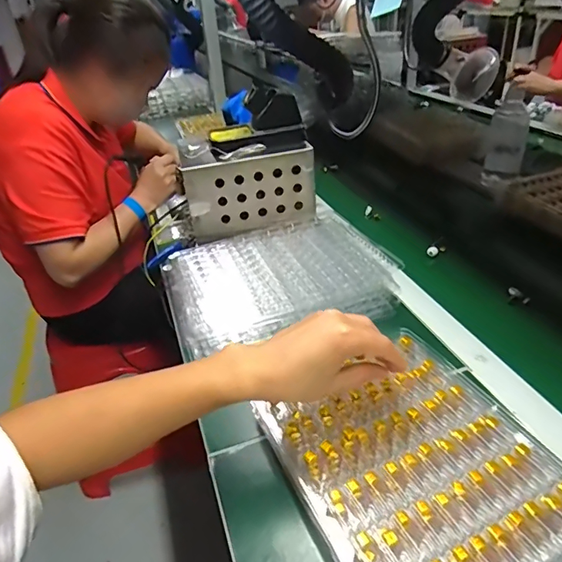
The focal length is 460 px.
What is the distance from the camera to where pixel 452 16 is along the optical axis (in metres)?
1.72

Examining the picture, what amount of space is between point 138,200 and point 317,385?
681 millimetres

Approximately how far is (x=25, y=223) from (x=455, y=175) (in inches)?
37.73

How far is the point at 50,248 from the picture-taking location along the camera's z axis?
83.1 centimetres

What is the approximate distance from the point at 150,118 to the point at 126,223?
2.829ft

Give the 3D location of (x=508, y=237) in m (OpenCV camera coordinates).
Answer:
(0.411, -0.079, 0.836)

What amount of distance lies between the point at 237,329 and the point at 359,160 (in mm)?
778

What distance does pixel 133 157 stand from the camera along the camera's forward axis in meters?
1.24

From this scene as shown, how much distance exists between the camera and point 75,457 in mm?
378

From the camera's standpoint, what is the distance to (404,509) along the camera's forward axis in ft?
1.17

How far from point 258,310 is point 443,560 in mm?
317

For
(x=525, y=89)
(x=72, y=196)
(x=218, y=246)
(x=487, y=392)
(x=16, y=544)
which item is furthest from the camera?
(x=525, y=89)

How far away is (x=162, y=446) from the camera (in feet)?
4.19

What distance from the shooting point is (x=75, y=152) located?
82.2 cm

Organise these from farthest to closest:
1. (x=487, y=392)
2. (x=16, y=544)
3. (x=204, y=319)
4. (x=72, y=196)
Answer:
(x=72, y=196)
(x=204, y=319)
(x=487, y=392)
(x=16, y=544)

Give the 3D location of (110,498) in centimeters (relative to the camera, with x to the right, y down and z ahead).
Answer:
(-44.6, 56.9, 121.1)

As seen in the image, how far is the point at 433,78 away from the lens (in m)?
1.74

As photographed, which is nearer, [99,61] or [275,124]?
[275,124]

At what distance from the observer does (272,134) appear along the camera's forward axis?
726 mm

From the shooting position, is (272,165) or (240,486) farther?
(272,165)

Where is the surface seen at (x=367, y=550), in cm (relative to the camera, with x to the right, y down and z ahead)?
(6.3, 19.6, 33.6)

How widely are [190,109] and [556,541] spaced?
1.69 meters

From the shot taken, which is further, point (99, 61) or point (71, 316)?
point (71, 316)
